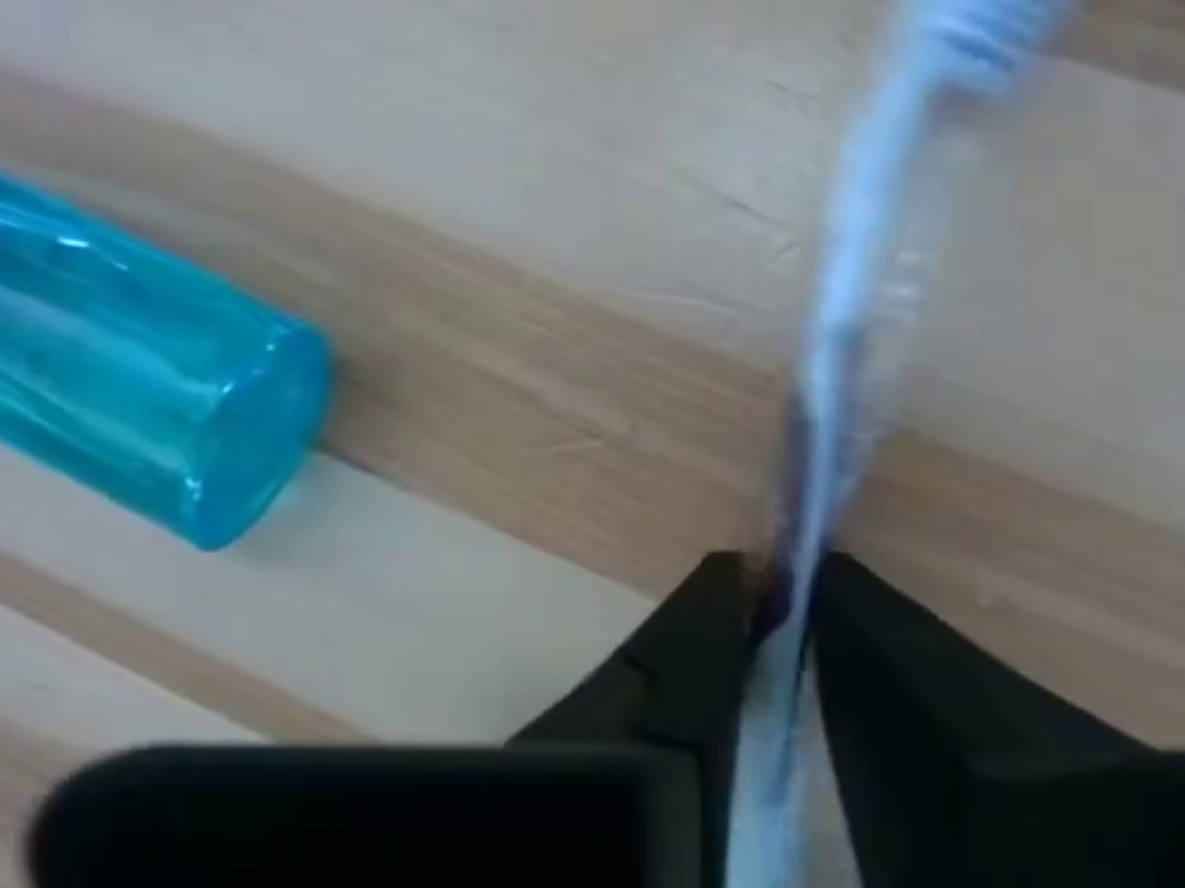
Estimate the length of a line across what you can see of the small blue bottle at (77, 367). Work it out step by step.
Physical size ≈ 3.3 cm
Edges: (33, 455), (142, 242)
Size in the image = sqrt((142 - 33)^2 + (455 - 242)^2) = 239 px
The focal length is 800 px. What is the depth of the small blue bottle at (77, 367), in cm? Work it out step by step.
Distance = focal length * physical size / size in the image = 800 * 3.3 / 239 = 11.0 cm
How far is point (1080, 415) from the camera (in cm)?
10.2
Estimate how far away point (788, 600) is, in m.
0.107
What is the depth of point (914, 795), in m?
0.067
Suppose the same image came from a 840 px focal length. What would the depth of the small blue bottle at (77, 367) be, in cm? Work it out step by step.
Distance = focal length * physical size / size in the image = 840 * 3.3 / 239 = 11.6 cm
